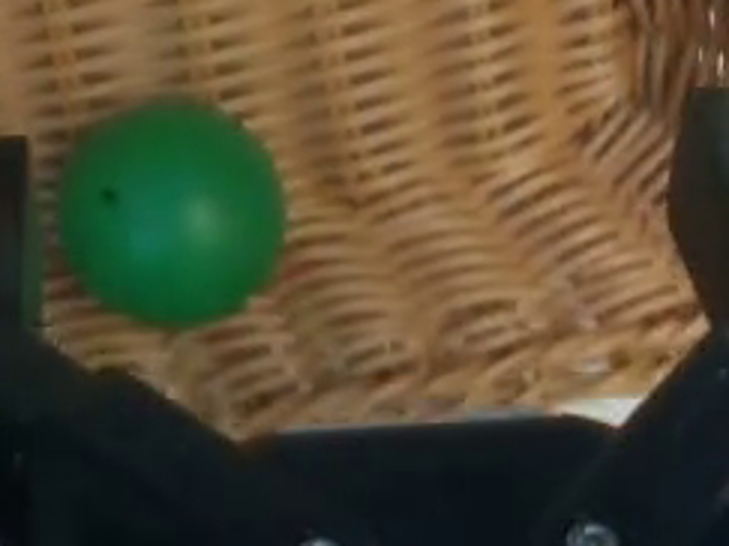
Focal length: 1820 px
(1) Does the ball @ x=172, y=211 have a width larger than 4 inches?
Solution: no
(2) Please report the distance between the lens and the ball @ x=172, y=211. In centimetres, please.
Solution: around 34.3 centimetres
